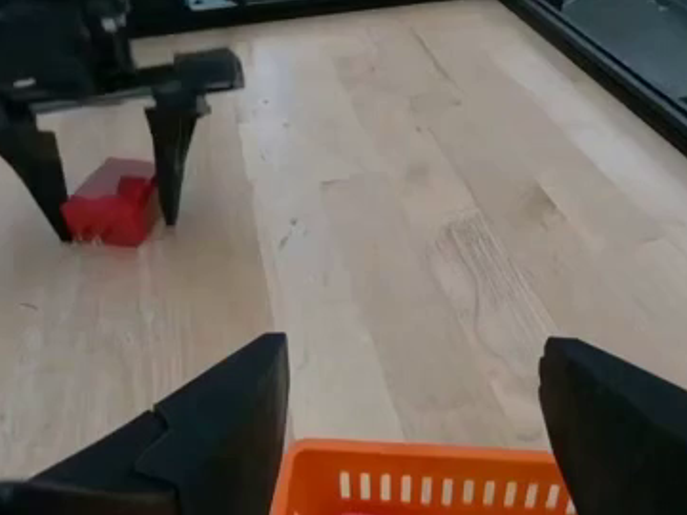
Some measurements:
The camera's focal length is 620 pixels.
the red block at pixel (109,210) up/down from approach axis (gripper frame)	0.050 m down
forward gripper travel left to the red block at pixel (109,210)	0.254 m
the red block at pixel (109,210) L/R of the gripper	Left
